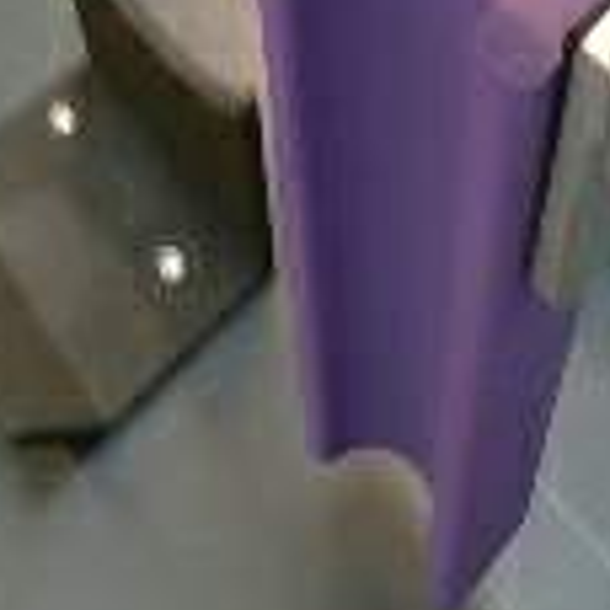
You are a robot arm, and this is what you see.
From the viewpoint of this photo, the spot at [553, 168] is 12.7 cm away.
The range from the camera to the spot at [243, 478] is 29.4 cm.
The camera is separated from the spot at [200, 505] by 29.0 cm.
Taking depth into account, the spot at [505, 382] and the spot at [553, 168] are 4.7 cm apart.
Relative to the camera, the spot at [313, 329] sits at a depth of 20.7 cm.
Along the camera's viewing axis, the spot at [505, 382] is 16.5 cm out.
